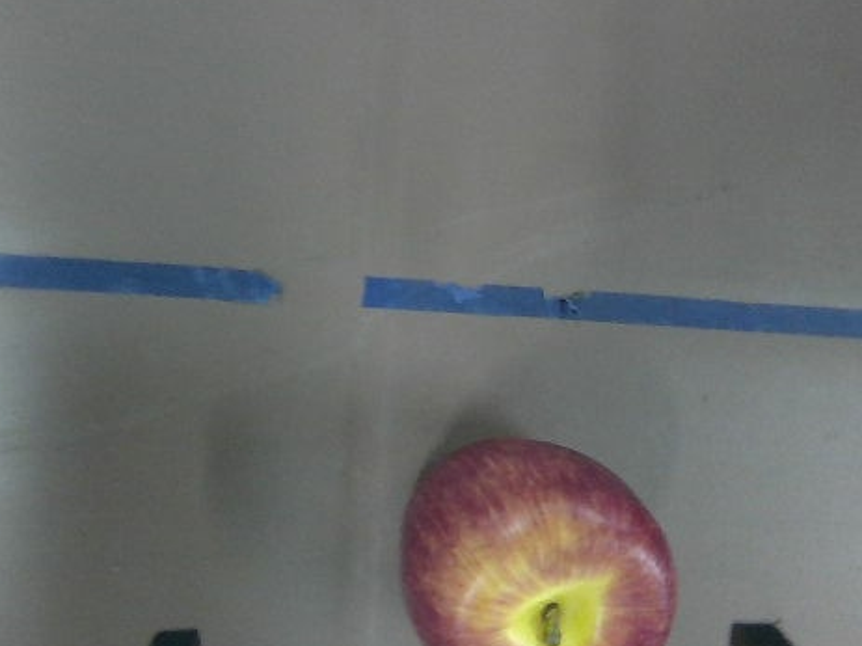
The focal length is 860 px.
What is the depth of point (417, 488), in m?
0.285
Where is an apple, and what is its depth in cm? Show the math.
Pixel: (538, 565)
Opposite edges: (404, 581), (674, 581)
Span in pixels = 674 − 404 = 270 px
Physical span ≈ 7.4 cm
Distance = focal length × physical span / span in pixels = 860 × 7.4 / 270 = 23.6 cm
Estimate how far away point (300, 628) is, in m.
0.286
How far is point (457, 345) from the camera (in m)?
0.281
